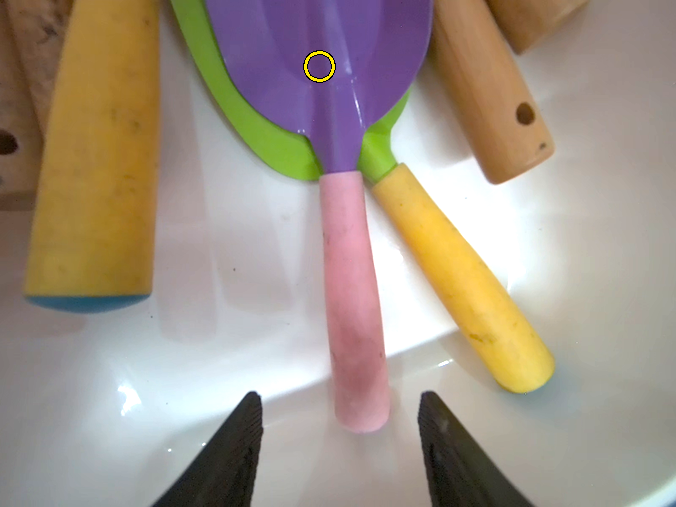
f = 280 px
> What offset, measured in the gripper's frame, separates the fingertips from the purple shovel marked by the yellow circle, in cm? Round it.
The gripper-frame move from the fingertips to the purple shovel marked by the yellow circle is 1 cm left, 10 cm up and 5 cm forward.
